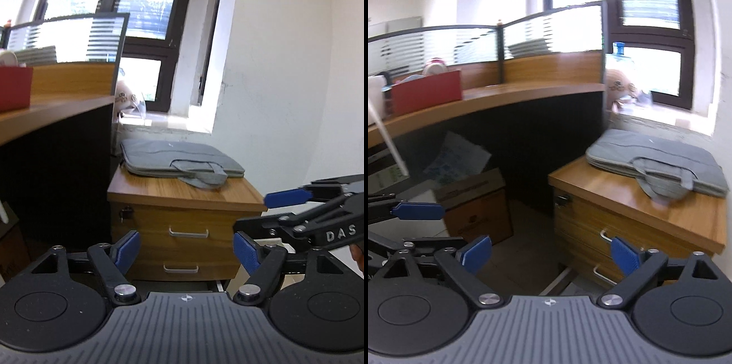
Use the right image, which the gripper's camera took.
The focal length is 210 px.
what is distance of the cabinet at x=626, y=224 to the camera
Approximately 38.7 centimetres.

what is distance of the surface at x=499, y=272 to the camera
Approximately 87.5 centimetres.

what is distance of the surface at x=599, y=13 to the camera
Approximately 55.0 centimetres.

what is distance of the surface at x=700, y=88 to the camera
Approximately 101.7 centimetres.

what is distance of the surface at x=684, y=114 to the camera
Approximately 89.7 centimetres.

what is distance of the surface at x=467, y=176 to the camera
Approximately 89.2 centimetres.

